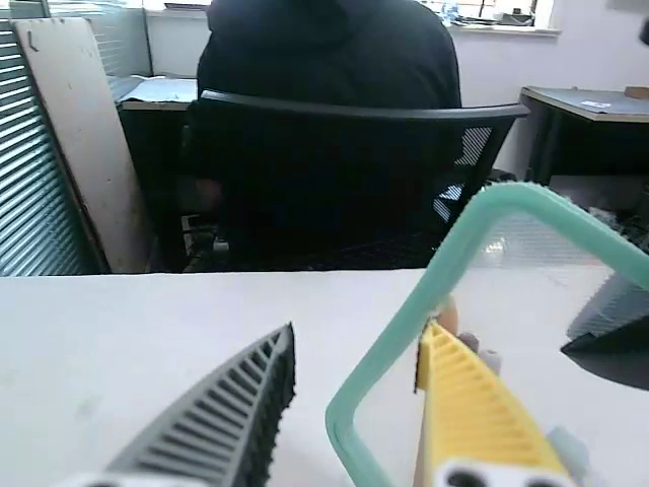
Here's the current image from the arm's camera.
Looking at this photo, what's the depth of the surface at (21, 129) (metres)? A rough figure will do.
about 0.93 metres

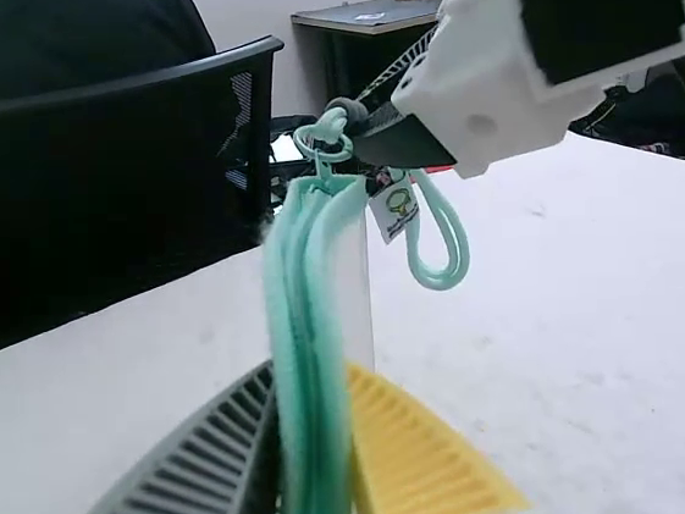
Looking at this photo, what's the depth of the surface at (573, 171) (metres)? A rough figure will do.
about 0.62 metres

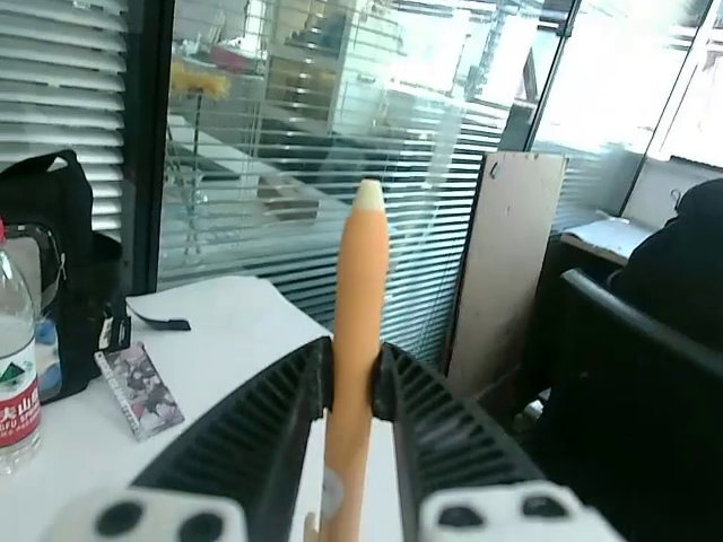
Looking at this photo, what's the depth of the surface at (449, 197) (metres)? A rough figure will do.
about 1.25 metres

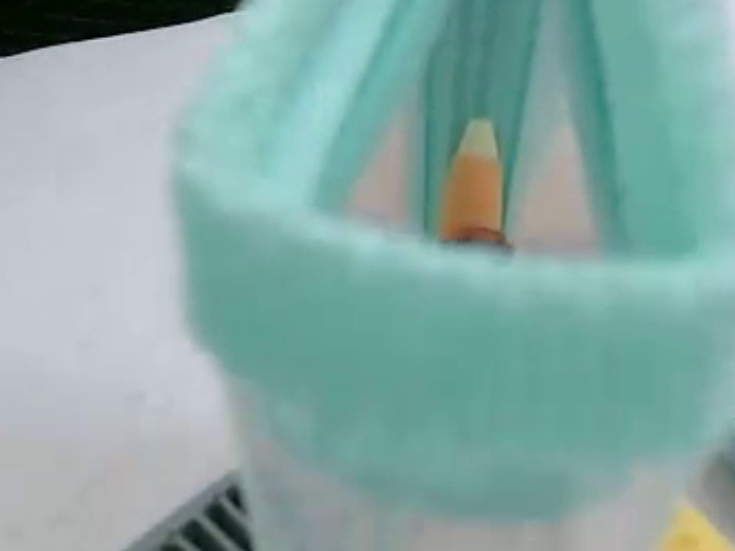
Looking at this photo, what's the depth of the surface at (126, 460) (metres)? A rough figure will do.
about 0.28 metres

